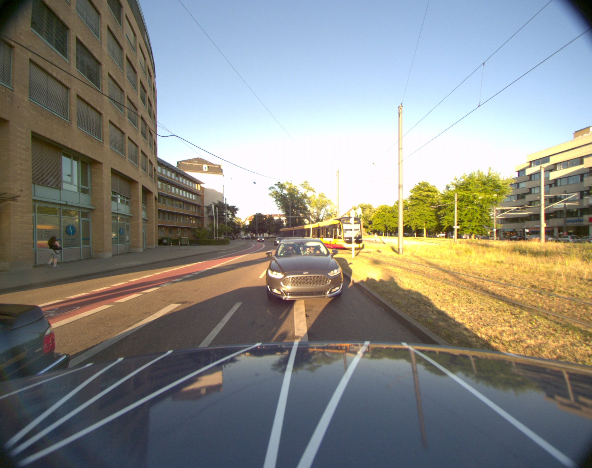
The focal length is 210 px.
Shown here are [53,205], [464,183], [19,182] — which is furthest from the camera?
[464,183]

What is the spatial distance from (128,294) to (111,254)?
41.7 feet

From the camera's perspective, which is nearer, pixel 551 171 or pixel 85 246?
pixel 85 246

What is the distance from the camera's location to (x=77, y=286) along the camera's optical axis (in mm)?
7907

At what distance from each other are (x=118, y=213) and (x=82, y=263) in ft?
18.8

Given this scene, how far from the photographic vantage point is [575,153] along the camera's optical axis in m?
48.7

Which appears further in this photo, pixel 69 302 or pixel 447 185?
pixel 447 185

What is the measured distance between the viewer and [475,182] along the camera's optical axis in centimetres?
4577

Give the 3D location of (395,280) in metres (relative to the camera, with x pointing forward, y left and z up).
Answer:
(7.10, -3.39, -1.57)

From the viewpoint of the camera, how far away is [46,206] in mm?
11762

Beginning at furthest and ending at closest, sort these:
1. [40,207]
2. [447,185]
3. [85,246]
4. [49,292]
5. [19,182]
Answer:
[447,185], [85,246], [40,207], [19,182], [49,292]

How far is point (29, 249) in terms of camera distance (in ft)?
33.4

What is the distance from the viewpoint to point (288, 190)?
238ft

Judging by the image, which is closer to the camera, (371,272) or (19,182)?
(371,272)

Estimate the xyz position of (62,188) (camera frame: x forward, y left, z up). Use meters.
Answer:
(12.53, 13.89, 2.67)

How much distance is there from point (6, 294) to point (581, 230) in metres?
91.9

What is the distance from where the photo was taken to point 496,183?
44.2 meters

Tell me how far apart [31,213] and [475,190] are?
2470 inches

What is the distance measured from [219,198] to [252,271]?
58.9 metres

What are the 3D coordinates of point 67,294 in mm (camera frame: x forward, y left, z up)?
(6823, 7458, -1961)

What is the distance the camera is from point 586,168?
46.7 metres

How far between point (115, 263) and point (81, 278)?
465 centimetres

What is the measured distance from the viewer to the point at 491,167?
4604cm
